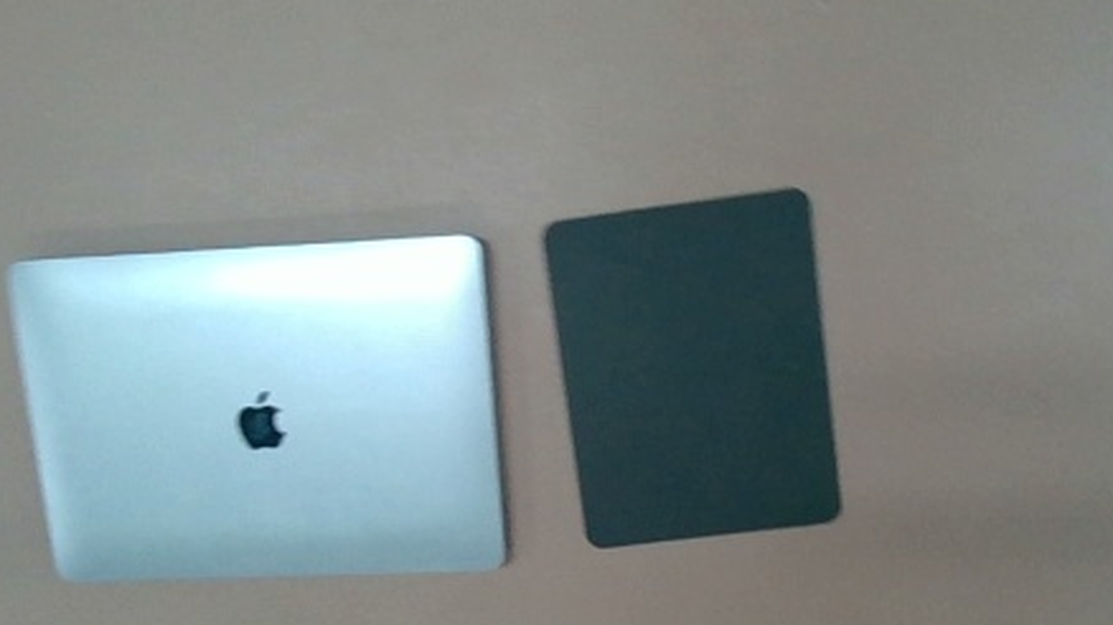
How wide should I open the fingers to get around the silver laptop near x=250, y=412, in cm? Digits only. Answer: 21.0
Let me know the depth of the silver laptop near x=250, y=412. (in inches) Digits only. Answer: 24.7
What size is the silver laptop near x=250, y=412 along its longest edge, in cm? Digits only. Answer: 30.7
